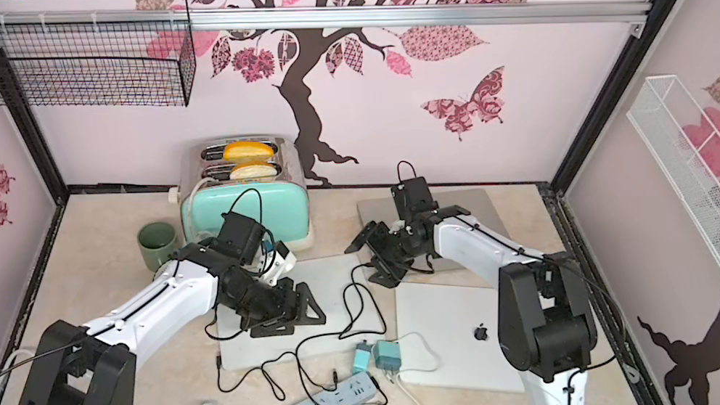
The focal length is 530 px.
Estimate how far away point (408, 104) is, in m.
1.111
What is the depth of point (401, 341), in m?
0.964
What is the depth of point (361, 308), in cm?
100.7
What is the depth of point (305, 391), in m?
0.882
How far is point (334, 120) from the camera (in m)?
1.154
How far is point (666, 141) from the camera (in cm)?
92.6
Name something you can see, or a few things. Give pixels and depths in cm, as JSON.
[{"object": "front orange bread slice", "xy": [241, 172], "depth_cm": 99.6}, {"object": "black wire basket", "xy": [137, 46], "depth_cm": 95.2}, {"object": "white wire shelf", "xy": [700, 178], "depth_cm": 85.7}, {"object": "white usb cable", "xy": [439, 363], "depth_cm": 92.5}]
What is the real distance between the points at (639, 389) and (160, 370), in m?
0.861
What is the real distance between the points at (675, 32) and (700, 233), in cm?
38.4
